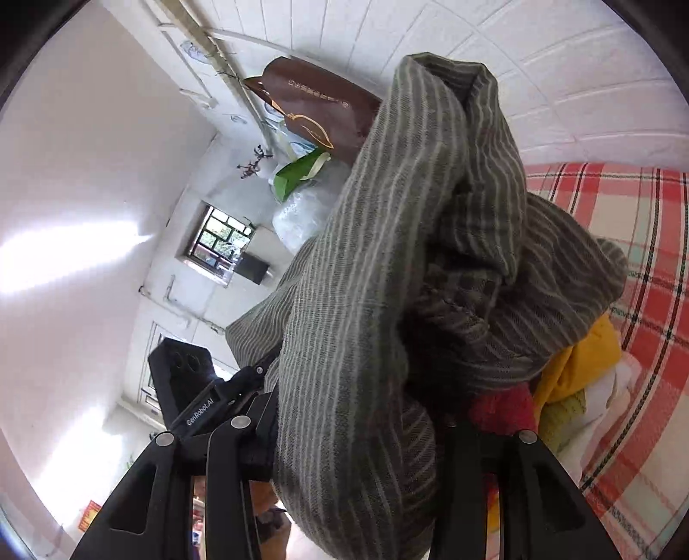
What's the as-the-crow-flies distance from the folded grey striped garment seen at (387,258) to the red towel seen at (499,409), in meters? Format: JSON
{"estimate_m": 0.077}
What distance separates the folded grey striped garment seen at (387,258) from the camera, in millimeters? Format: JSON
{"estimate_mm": 61}
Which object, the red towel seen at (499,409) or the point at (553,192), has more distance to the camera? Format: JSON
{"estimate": "point at (553,192)"}
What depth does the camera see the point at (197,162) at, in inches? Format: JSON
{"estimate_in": 72.9}
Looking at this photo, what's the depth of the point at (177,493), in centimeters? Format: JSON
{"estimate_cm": 4.6}
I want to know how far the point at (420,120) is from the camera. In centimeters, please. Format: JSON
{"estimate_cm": 5.9}
